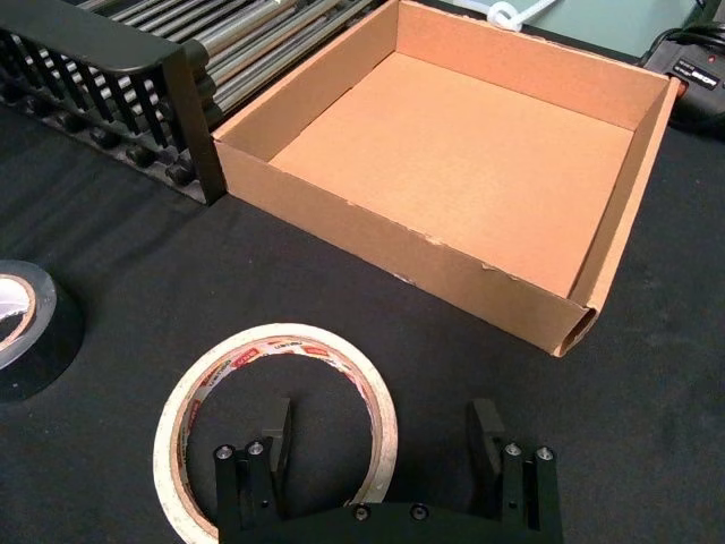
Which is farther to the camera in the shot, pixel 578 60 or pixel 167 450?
pixel 578 60

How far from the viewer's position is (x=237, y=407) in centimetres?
18.5

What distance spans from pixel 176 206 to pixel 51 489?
0.148 m

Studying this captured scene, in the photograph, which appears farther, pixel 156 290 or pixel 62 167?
pixel 62 167

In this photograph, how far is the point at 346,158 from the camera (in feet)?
0.914

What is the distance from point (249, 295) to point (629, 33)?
1.193 feet

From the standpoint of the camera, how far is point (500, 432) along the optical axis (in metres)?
0.161

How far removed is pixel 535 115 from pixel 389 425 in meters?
0.244

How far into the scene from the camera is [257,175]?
231mm

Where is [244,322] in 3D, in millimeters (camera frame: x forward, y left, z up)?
(208, 57, -20)

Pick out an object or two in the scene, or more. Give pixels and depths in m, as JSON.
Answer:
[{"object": "white tape", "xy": [297, 338], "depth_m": 0.197}, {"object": "black box", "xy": [114, 47], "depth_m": 0.186}, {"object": "silver tape", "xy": [28, 329], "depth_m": 0.177}, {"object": "brown box", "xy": [374, 243], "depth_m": 0.217}]

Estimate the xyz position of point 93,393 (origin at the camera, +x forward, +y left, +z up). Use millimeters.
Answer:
(187, 115, -49)

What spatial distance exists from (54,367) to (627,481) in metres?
0.236

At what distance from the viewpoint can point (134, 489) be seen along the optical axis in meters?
0.166

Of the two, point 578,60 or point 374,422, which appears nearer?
point 374,422

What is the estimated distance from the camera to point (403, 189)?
263mm

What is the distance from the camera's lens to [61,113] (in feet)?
0.901

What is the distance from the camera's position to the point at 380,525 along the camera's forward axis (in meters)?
0.111
